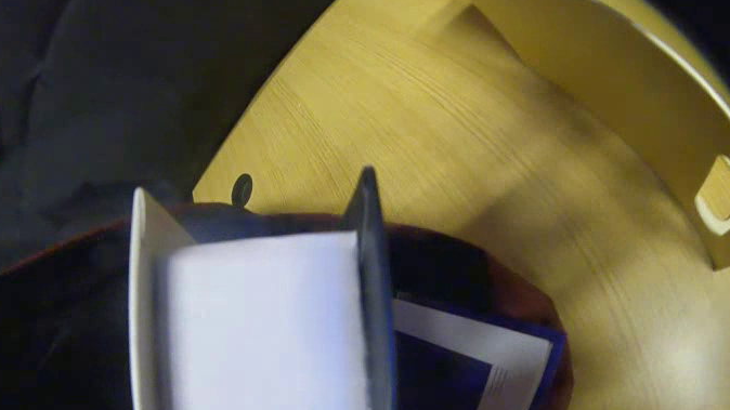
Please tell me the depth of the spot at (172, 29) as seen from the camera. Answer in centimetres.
around 35.9 cm
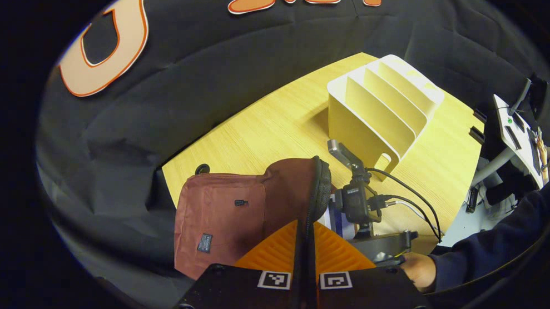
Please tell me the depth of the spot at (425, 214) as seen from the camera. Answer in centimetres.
around 30.4 cm
